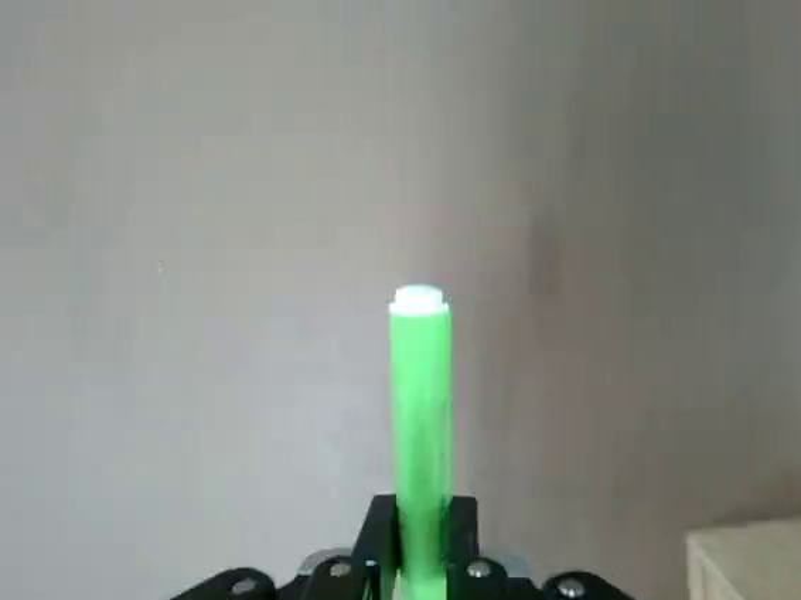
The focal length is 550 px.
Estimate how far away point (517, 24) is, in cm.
31.6
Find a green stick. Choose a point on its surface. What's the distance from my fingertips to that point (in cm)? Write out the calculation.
Where the fingertips would meet: pixel (426, 525), depth ~ 15.6 cm
Green stick: pixel (421, 396), depth ~ 14.5 cm
Ahead = object depth - fingertip depth = 14.5 - 15.6 = -1.1 cm
Right of the fingertips ~ -0.1 cm
Down from the fingertips ~ -3.8 cm
Total distance = sqrt(ahead**2 + right**2 + down**2) = sqrt((-1.1)**2 + (-0.1)**2 + (-3.8)**2) = 4.0 cm
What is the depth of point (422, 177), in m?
0.331
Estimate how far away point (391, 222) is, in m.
0.336
